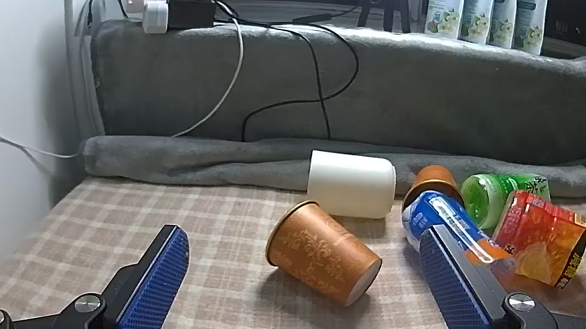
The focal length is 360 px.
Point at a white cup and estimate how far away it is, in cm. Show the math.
Pixel: (348, 186)
Opposite edges: (308, 180), (394, 191)
Apparent size = √((394 - 308)² + (191 - 180)²) = 87 px
Real size ≈ 9.7 cm
Distance from the camera = focal length × real size / apparent size = 360 × 9.7 / 87 = 40.1 cm
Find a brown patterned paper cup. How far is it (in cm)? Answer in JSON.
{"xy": [310, 245], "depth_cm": 29.1}
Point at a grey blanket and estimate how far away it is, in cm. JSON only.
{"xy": [149, 159], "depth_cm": 45.2}
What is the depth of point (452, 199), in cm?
35.1
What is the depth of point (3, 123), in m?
0.331
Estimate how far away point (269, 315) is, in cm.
27.8
